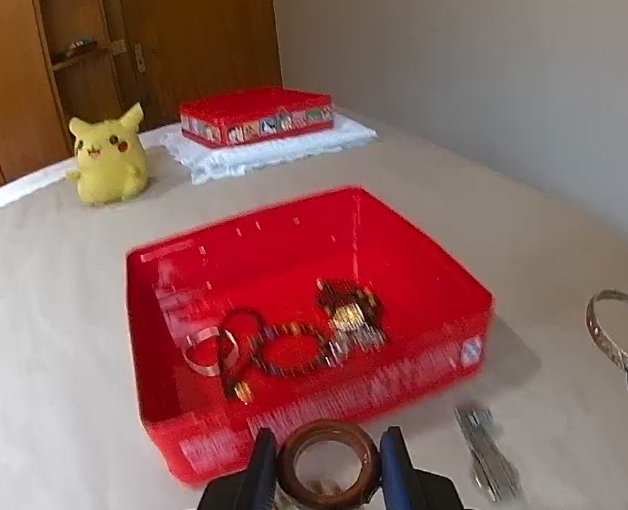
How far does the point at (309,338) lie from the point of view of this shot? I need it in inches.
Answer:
14.4 in.
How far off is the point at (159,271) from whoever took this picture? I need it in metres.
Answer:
0.415 m.
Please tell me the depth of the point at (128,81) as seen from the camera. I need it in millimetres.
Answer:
2314 mm.
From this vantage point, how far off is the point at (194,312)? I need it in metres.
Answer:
0.412 m.
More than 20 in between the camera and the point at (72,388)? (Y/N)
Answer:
N.
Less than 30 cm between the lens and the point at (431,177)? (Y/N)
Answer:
N.
